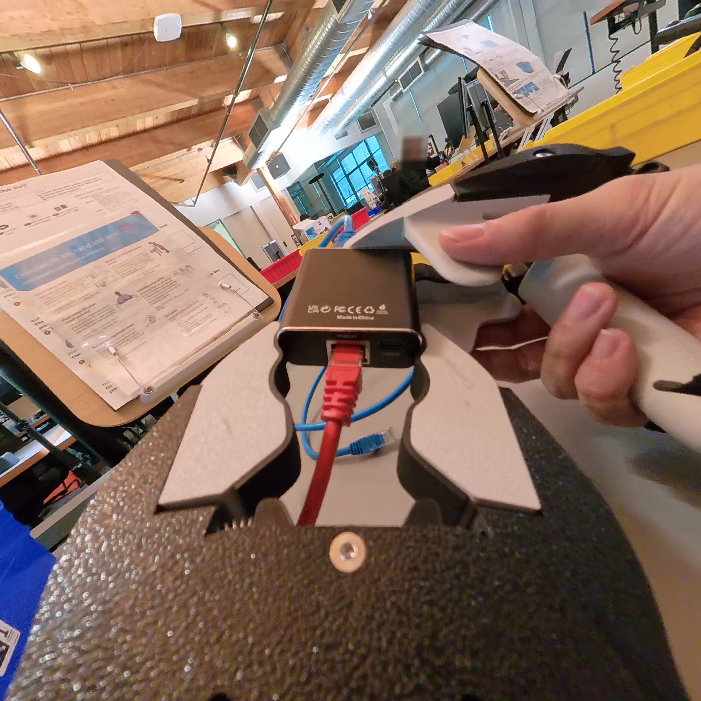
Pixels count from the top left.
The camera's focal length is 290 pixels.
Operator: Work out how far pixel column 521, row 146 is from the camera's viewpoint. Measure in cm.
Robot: Roughly 98.0 cm
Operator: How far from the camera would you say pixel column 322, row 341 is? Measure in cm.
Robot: Roughly 10.9 cm
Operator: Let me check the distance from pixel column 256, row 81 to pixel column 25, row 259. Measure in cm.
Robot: Roughly 551.2 cm
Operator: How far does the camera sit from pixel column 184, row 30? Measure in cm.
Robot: Roughly 332.0 cm
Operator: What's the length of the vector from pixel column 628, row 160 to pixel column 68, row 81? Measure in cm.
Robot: Roughly 510.4 cm
